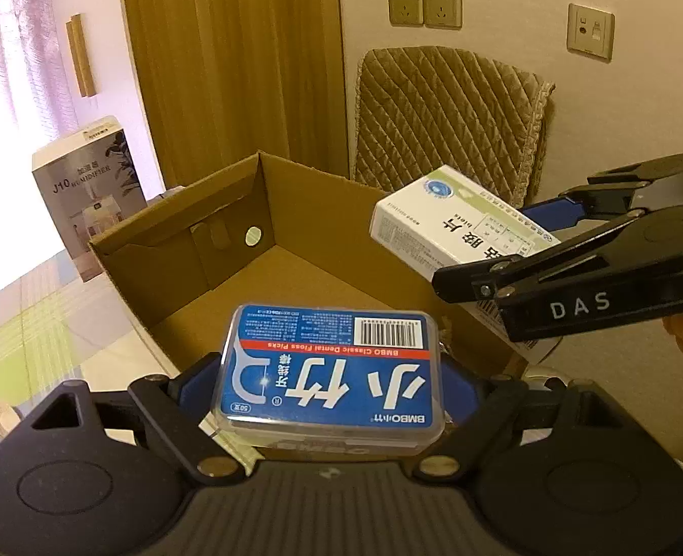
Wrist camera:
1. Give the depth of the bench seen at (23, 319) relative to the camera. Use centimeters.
roughly 38.9 cm
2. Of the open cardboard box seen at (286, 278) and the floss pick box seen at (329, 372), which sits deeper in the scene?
the open cardboard box
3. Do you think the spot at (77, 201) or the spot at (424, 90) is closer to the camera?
the spot at (77, 201)
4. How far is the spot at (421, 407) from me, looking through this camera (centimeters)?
roughly 12.1 cm
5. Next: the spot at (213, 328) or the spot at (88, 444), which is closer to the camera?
the spot at (88, 444)
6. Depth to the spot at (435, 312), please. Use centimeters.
roughly 34.5 cm
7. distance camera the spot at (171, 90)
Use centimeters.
roughly 54.5 cm
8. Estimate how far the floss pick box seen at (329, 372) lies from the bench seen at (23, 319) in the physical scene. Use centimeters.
roughly 51.2 cm
